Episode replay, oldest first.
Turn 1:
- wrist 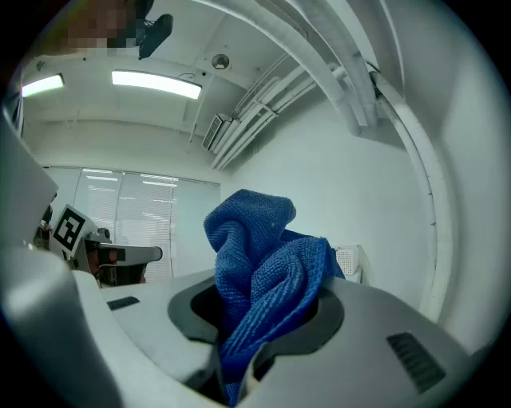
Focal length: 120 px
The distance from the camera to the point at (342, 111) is 0.70m.
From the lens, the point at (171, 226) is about 2.07m away.
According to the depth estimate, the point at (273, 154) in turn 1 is 1.85m from the camera.
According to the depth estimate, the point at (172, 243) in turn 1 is 2.02m from the camera.
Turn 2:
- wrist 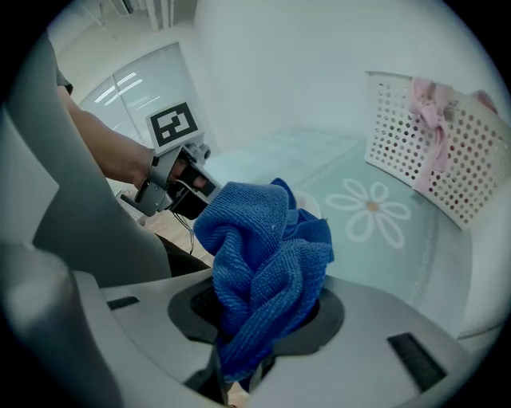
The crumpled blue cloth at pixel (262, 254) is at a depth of 0.07m.
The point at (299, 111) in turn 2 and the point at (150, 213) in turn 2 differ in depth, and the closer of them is the point at (150, 213) in turn 2.
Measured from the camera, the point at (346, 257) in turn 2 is 0.13m away.
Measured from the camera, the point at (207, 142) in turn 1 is 2.16m away.
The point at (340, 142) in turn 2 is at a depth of 0.34m.
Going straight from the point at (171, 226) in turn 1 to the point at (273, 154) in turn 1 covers 2.32m.
